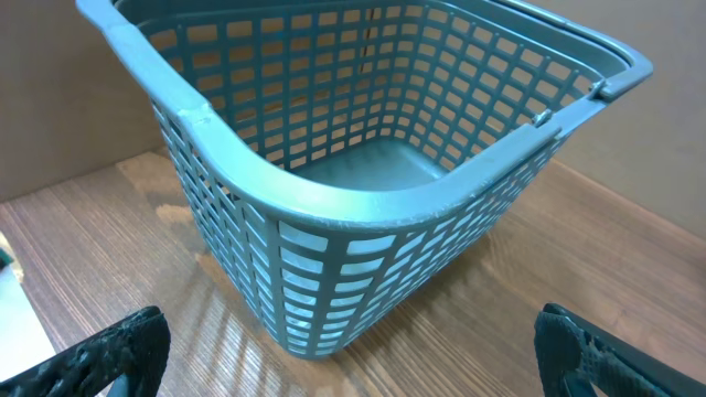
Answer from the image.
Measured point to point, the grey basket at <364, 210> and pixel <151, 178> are 48.3 cm apart.
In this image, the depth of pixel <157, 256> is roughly 42.0 cm.
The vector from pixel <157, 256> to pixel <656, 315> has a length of 64.9 cm.
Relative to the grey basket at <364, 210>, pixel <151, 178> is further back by 38.2 cm.
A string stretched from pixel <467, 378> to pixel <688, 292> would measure 39.7 cm.
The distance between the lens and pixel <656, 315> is 47.6 cm.
